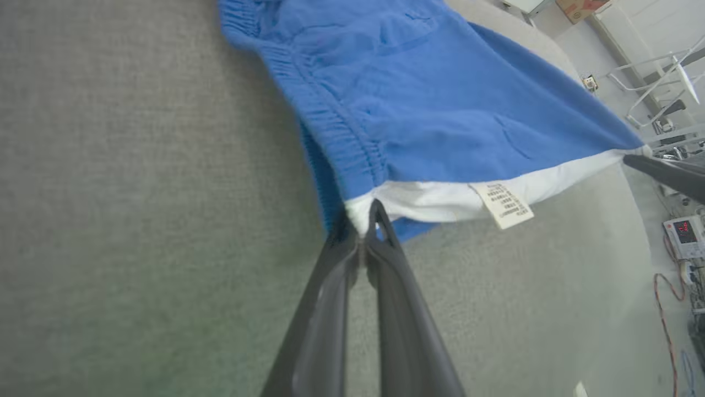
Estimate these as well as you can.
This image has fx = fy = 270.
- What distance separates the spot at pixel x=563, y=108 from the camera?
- Its depth is about 233 mm.
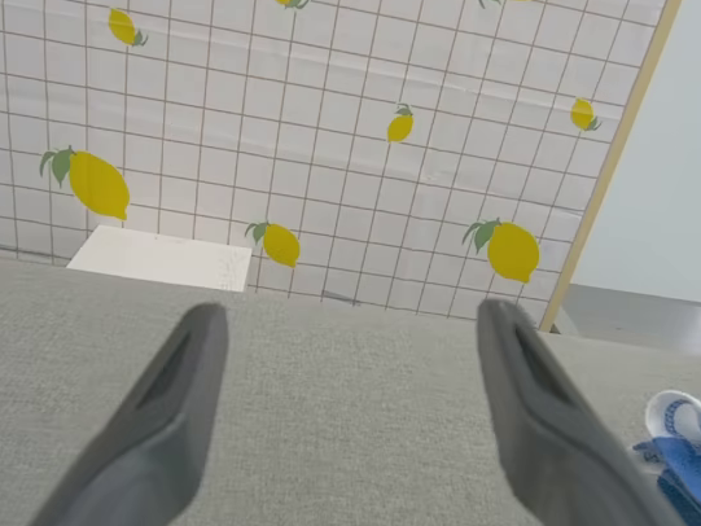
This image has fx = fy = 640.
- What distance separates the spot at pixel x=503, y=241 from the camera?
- Its depth is about 918 mm.
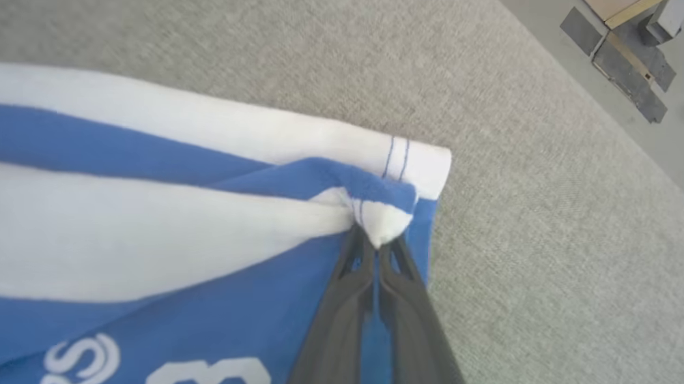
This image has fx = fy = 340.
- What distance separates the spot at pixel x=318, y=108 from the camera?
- Its depth is about 121 mm.
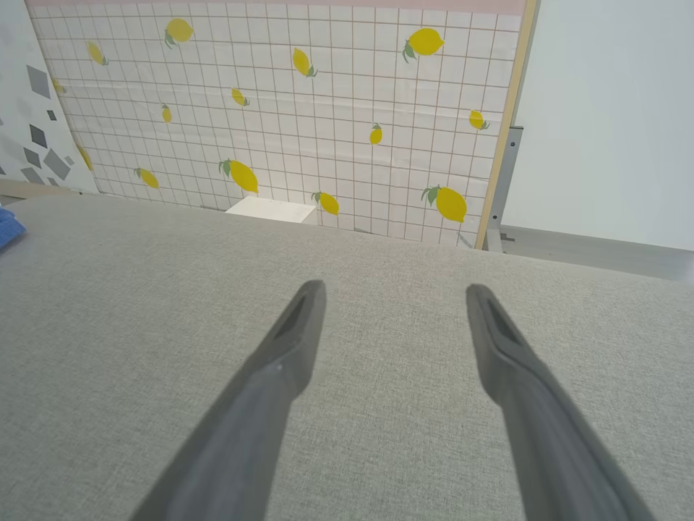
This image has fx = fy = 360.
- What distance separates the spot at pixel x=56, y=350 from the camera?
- Its depth is about 297 mm.
